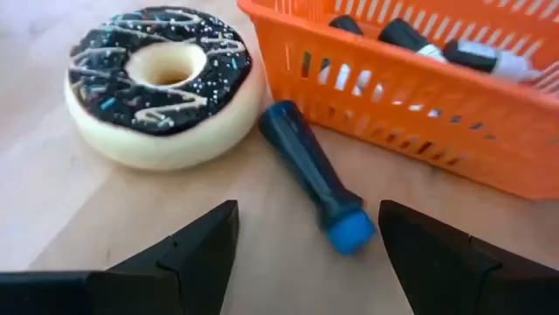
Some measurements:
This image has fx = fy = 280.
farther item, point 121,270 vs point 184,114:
point 184,114
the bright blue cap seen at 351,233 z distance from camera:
9.9 cm
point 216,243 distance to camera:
8.1 cm
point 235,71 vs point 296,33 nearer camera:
point 296,33
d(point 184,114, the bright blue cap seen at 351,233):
7.3 cm
